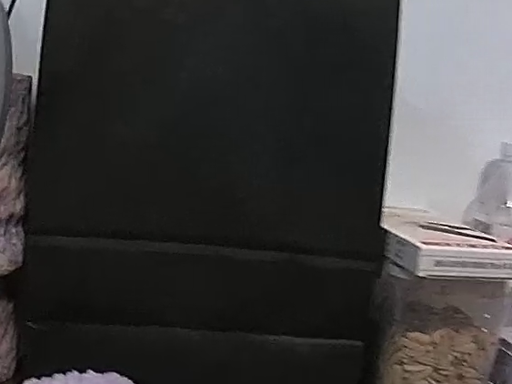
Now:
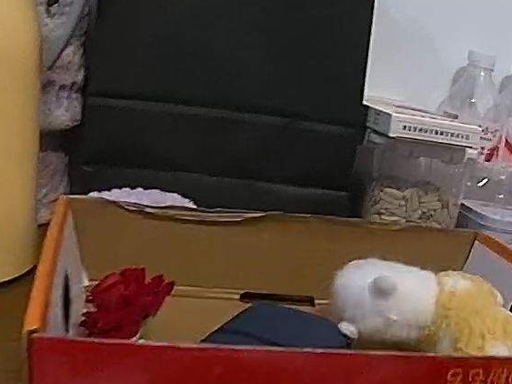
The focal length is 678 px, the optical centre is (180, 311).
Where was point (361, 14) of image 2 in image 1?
[378, 111]
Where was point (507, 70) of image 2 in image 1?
out of view
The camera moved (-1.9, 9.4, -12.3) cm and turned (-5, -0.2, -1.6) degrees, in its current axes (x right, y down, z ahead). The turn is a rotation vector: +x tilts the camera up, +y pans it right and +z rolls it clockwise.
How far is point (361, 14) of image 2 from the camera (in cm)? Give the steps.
In image 1: (378, 111)
Lens distortion: too large to triangulate
Estimated depth ~ 55.1 cm
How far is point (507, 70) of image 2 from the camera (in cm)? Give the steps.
In image 1: out of view, so can't triangulate
Estimated depth ~ 68.5 cm
